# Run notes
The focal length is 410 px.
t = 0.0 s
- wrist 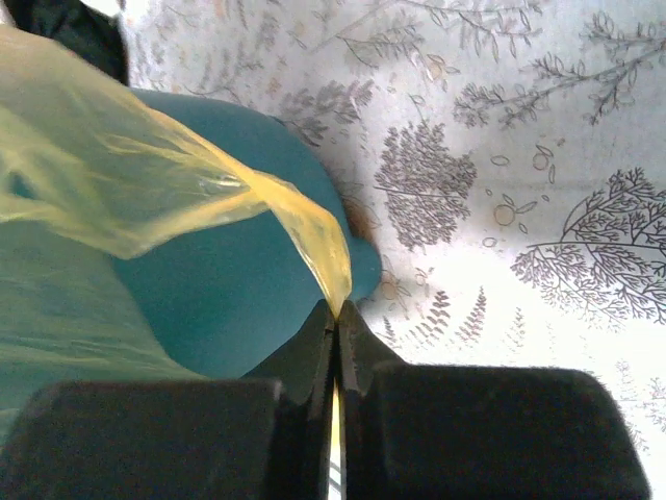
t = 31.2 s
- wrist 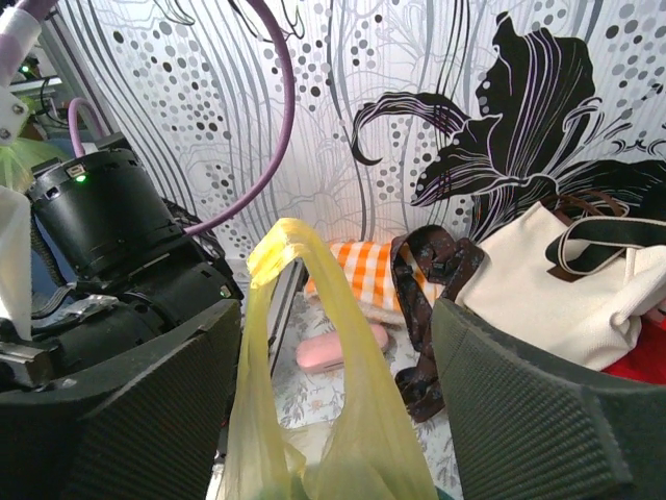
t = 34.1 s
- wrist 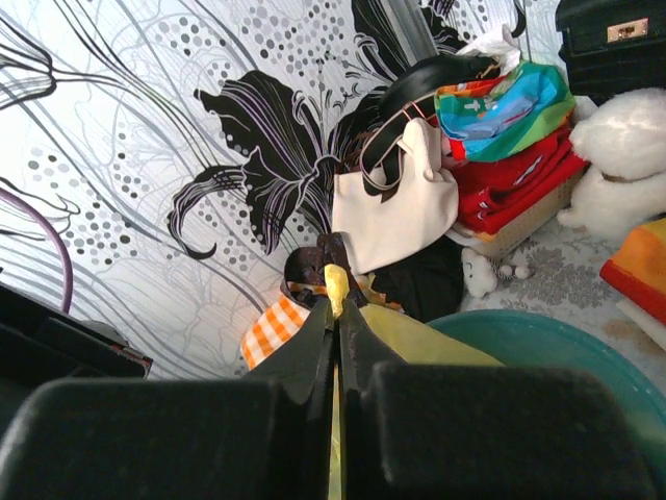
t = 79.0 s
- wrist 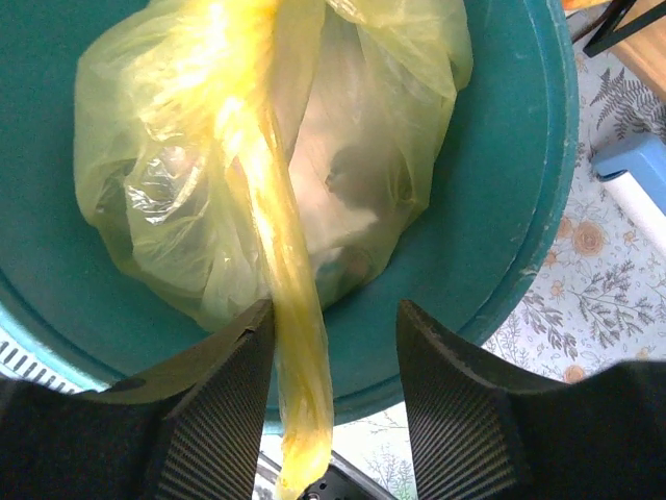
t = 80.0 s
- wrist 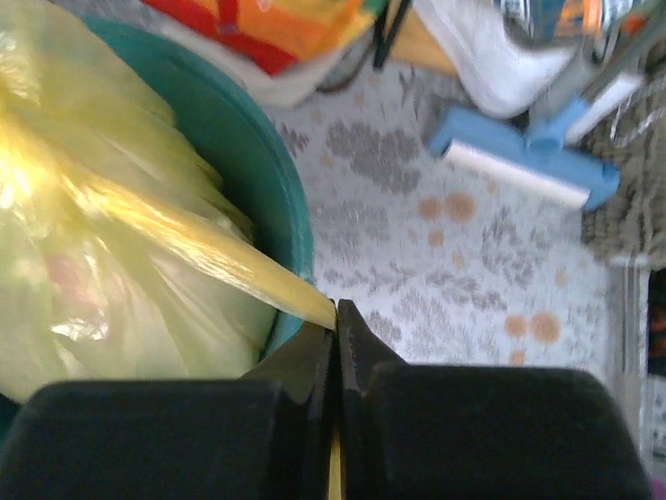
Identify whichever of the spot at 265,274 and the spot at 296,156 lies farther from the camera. spot at 296,156
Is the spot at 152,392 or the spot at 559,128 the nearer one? spot at 152,392
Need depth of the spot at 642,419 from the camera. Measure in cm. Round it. 47
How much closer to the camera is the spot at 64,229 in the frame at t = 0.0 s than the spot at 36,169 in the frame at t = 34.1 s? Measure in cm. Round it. 46
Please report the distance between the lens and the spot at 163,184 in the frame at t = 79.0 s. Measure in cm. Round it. 16
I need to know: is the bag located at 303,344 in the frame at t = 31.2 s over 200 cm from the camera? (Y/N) N
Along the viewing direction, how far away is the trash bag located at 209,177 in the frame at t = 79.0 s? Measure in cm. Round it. 15
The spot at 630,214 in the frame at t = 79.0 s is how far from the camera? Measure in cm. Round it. 45
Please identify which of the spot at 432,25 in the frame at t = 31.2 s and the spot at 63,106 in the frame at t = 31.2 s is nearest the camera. spot at 432,25 in the frame at t = 31.2 s
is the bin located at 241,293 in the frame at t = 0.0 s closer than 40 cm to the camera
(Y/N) Y
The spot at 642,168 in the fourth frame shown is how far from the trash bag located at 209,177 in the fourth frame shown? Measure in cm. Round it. 44
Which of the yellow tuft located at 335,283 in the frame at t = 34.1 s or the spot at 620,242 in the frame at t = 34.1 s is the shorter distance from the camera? yellow tuft located at 335,283 in the frame at t = 34.1 s
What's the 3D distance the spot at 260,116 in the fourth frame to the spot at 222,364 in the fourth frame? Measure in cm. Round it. 8
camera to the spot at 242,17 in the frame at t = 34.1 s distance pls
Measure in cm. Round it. 65
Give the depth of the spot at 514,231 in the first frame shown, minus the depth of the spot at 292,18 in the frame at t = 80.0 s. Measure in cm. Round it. -30
